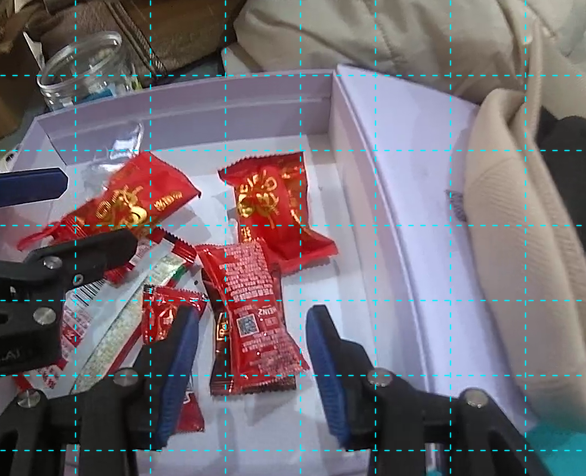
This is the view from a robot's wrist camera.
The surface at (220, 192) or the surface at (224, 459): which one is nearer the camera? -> The surface at (224, 459), by the look of it.
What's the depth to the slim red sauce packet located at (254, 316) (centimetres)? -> It's 15.2 centimetres away.
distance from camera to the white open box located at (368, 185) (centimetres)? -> 16.6 centimetres.
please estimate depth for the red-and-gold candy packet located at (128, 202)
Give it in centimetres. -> Estimated at 16.5 centimetres.
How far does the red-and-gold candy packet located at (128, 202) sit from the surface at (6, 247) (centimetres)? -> That's roughly 9.3 centimetres.
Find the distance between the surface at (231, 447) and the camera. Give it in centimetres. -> Depth: 14.0 centimetres.
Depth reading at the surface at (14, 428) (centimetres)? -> Maybe 4.6 centimetres.
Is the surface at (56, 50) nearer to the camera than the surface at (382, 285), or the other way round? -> The surface at (382, 285) is closer to the camera.
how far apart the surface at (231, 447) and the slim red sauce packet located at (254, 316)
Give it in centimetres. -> Around 6.9 centimetres, point to point.
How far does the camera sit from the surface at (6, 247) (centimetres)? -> Depth: 15.2 centimetres.
